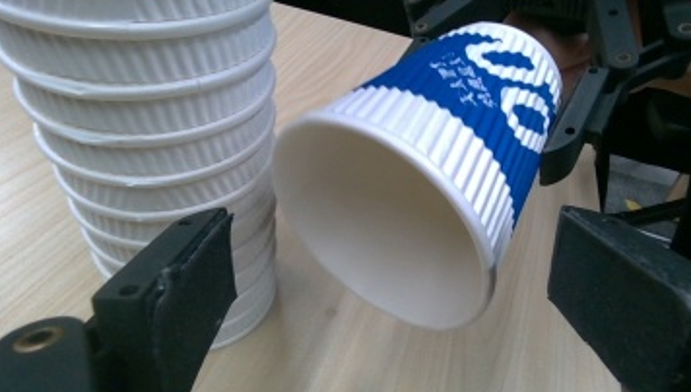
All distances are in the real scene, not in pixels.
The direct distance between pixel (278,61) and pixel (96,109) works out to 0.343 m.
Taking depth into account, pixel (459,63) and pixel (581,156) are 0.302 m apart.
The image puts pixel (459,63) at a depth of 0.125 m.
